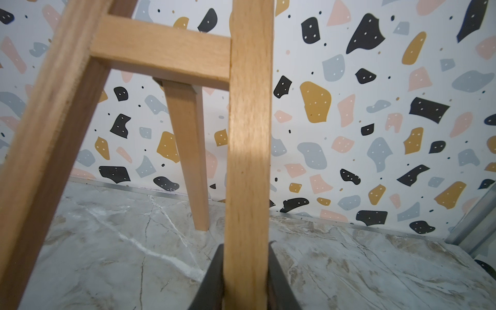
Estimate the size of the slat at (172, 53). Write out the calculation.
True span ≈ 6.1 cm
Edge pixels: (94, 38), (229, 64)
Span in pixels = sqrt((229 - 94)^2 + (64 - 38)^2) = 137 px
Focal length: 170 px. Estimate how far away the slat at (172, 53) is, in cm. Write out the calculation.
Depth = focal length * true span / span in pixels = 170 * 6.1 / 137 = 7.6 cm
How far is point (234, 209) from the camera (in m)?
0.071
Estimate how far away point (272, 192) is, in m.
0.328
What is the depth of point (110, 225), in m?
0.244
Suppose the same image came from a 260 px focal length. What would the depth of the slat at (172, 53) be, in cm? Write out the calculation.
Depth = focal length * true span / span in pixels = 260 * 6.1 / 137 = 11.6 cm
